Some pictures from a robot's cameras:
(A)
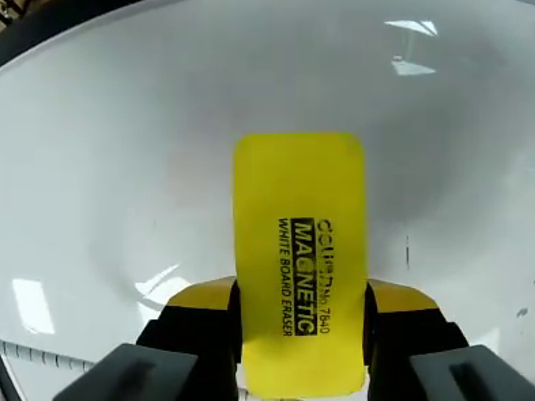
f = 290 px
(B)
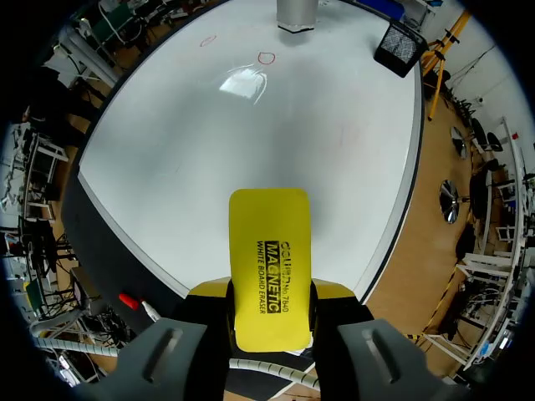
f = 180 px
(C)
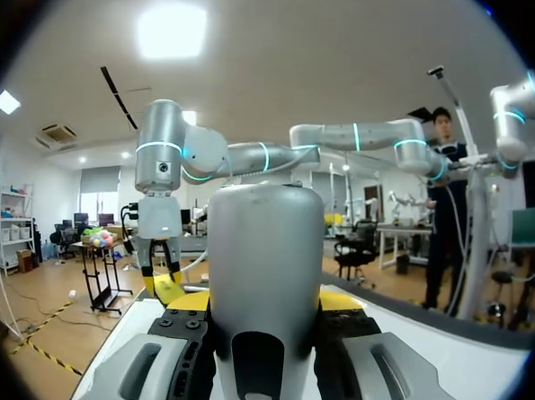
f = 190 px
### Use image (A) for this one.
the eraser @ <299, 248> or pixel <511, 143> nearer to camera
eraser @ <299, 248>

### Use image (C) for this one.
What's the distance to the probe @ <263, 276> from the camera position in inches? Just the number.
2.6

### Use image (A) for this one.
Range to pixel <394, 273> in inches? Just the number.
6.9

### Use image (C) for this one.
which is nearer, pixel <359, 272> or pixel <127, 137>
pixel <359, 272>

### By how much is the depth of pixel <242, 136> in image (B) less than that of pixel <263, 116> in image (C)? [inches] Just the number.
110.6

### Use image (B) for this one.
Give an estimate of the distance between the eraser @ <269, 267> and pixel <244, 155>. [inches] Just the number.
5.5

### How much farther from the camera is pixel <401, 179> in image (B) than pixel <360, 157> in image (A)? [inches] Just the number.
3.6

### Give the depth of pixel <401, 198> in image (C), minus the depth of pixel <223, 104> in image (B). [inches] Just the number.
116.9

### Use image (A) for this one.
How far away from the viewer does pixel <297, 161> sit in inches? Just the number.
3.8

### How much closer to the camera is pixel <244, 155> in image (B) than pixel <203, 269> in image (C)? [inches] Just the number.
117.3

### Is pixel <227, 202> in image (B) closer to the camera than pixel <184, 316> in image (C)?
no

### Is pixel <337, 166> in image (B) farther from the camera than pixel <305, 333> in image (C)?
yes

